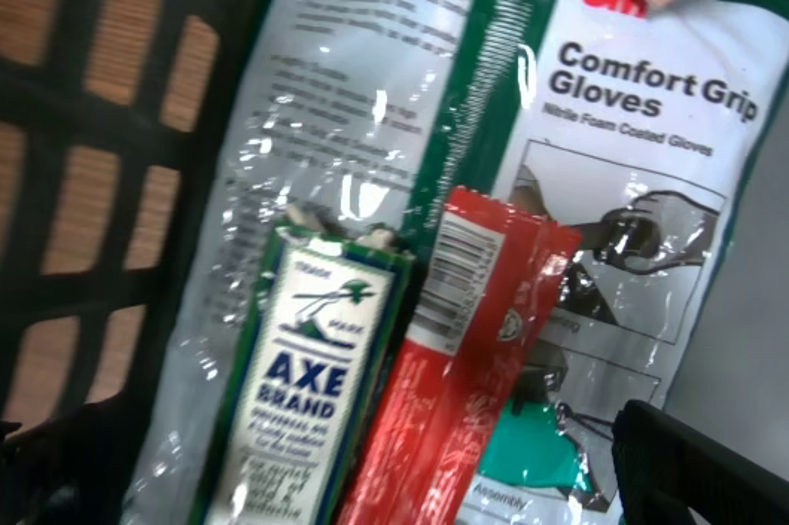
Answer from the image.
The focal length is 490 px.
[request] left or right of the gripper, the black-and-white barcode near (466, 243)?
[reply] Right for the black-and-white barcode near (466, 243).
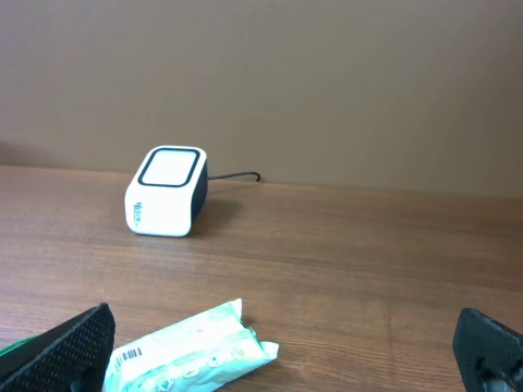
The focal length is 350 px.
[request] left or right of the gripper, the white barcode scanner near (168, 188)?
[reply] Left for the white barcode scanner near (168, 188).
